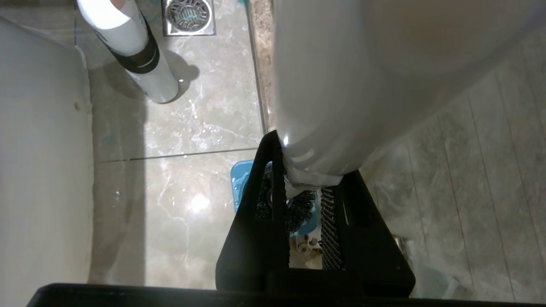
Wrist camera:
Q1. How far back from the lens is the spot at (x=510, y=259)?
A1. I'd say 52 cm.

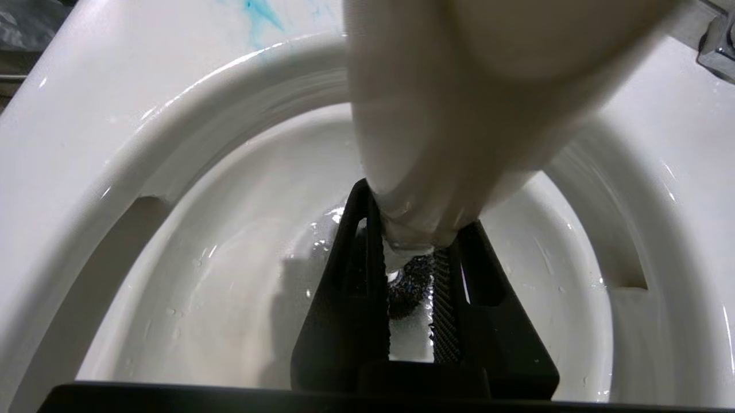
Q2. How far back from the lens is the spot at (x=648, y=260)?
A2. I'd say 19 cm.

